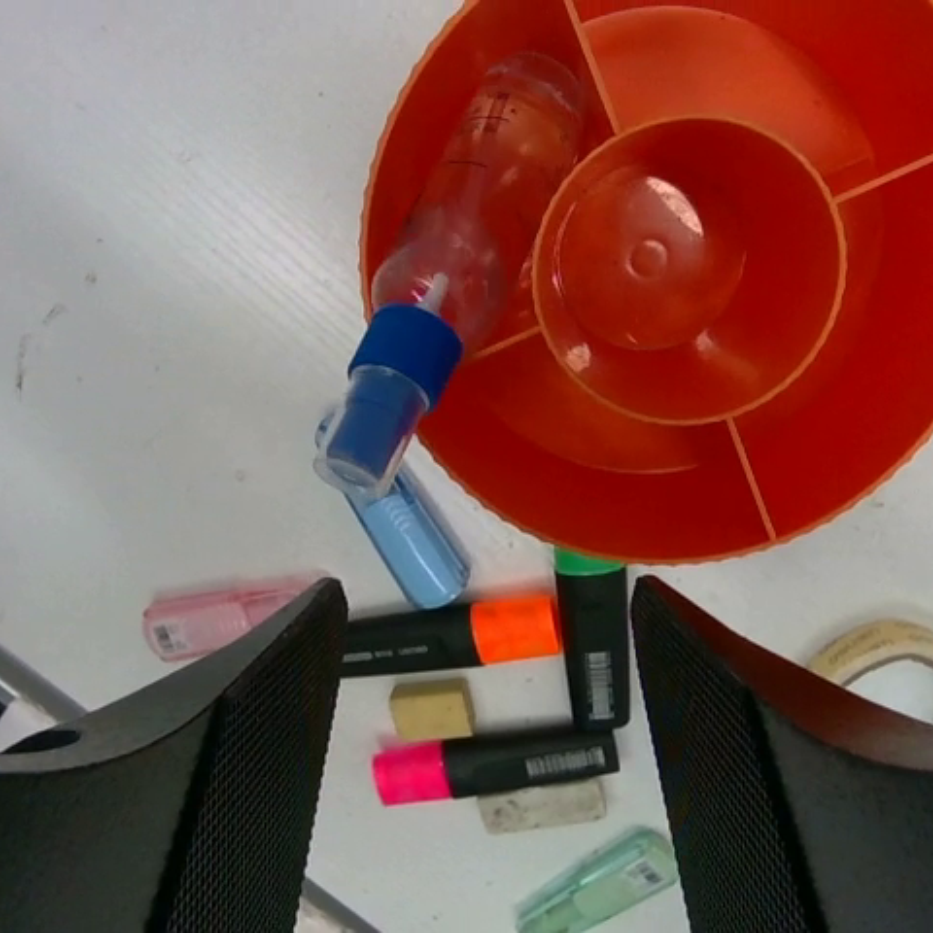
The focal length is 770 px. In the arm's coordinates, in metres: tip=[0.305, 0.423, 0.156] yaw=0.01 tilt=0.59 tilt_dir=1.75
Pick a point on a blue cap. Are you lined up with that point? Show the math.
Blue cap: at (387, 395)
Spot straight below the gripper: (519, 465)
Gap right in the picture: about -0.025 m
Gap up in the picture: about 0.030 m
Picture right, in the arm's axes = (cos(yaw), sin(yaw)) = (cos(0.01), sin(0.01)) = (1.000, 0.010)
Picture up, in the arm's axes = (-sin(yaw), cos(yaw)) = (-0.010, 1.000)
Move = gap right * picture right + gap up * picture up = -0.025 * (1.000, 0.010) + 0.030 * (-0.010, 1.000) = (-0.025, 0.030) m
Goal = tip + move = (0.305, 0.423) + (-0.025, 0.030) = (0.280, 0.453) m
Length of the move = sqrt((-0.025)^2 + 0.030^2) = 0.039 m
Lined up (within 0.02 m)? 0.039 >= 0.02, so no
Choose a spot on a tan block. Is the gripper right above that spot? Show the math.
Tan block: at (430, 708)
Spot straight below the gripper: (519, 465)
Gap right in the picture: about -0.041 m
Gap up in the picture: about -0.125 m
Picture right, in the arm's axes = (cos(yaw), sin(yaw)) = (cos(0.01), sin(0.01)) = (1.000, 0.010)
Picture up, in the arm's axes = (-sin(yaw), cos(yaw)) = (-0.010, 1.000)
Move = gap right * picture right + gap up * picture up = -0.041 * (1.000, 0.010) + (-0.125) * (-0.010, 1.000) = (-0.040, -0.125) m
Goal = tip + move = (0.305, 0.423) + (-0.040, -0.125) = (0.265, 0.298) m
Length of the move = sqrt((-0.040)^2 + (-0.125)^2) = 0.131 m
Lined up (within 0.02 m)? 0.131 >= 0.02, so no
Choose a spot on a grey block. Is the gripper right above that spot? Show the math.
Grey block: at (543, 805)
Spot straight below the gripper: (519, 465)
Gap right in the picture: about 0.006 m
Gap up in the picture: about -0.172 m
Picture right, in the arm's axes = (cos(yaw), sin(yaw)) = (cos(0.01), sin(0.01)) = (1.000, 0.010)
Picture up, in the arm's axes = (-sin(yaw), cos(yaw)) = (-0.010, 1.000)
Move = gap right * picture right + gap up * picture up = 0.006 * (1.000, 0.010) + (-0.172) * (-0.010, 1.000) = (0.008, -0.172) m
Goal = tip + move = (0.305, 0.423) + (0.008, -0.172) = (0.313, 0.251) m
Length of the move = sqrt(0.008^2 + (-0.172)^2) = 0.172 m
Lined up (within 0.02 m)? 0.172 >= 0.02, so no
